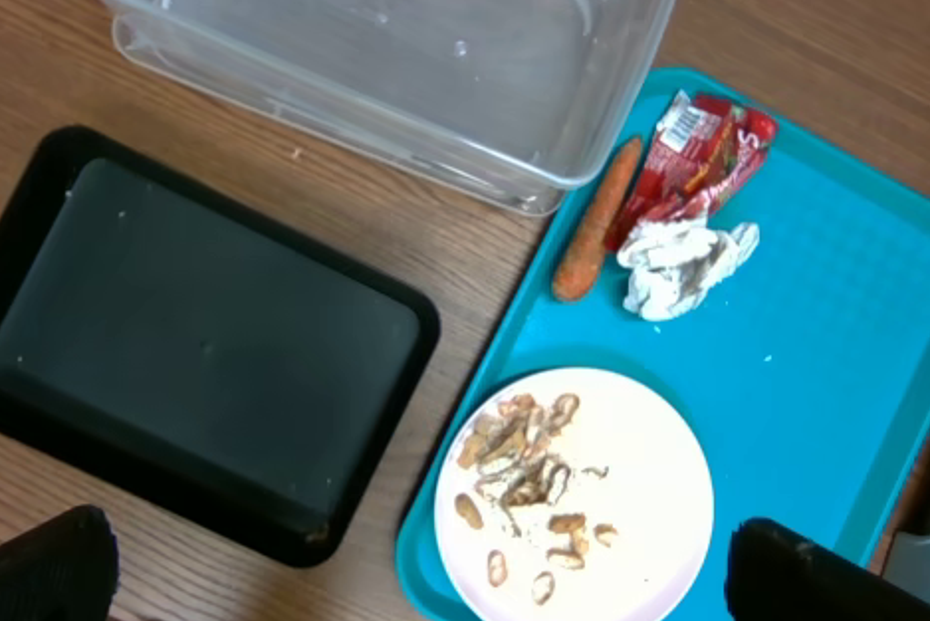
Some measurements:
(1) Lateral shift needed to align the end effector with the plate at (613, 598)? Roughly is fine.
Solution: 5 inches right
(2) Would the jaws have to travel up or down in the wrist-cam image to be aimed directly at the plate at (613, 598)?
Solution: down
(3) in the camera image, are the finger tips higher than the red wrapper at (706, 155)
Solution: no
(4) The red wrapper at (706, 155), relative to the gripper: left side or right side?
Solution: right
